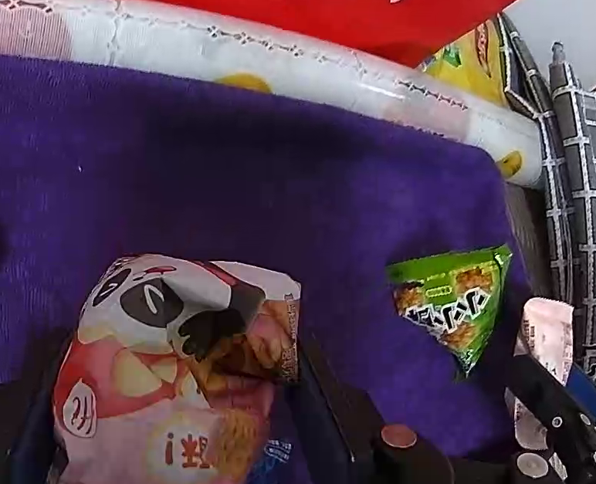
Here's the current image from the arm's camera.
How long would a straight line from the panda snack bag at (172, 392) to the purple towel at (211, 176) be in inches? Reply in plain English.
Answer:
The actual distance between the panda snack bag at (172, 392) and the purple towel at (211, 176) is close to 5.3 inches.
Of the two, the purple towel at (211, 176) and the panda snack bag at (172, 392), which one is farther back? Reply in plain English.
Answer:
Between the panda snack bag at (172, 392) and the purple towel at (211, 176), the one that lies farther from the camera is the purple towel.
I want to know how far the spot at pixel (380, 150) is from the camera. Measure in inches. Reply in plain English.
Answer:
The spot at pixel (380, 150) sits 10.3 inches from the camera.
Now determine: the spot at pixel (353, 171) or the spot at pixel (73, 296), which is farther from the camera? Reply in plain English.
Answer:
Of the spot at pixel (353, 171) and the spot at pixel (73, 296), the one sitting further away is the spot at pixel (353, 171).
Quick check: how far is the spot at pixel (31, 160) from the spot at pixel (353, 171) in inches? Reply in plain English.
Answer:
The spot at pixel (31, 160) and the spot at pixel (353, 171) are 6.5 inches apart.
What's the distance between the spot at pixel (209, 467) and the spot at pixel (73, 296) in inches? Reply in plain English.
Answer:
From the spot at pixel (209, 467) to the spot at pixel (73, 296) it is 3.9 inches.
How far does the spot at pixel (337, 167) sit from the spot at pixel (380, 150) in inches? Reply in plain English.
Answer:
The spot at pixel (380, 150) and the spot at pixel (337, 167) are 1.2 inches apart.
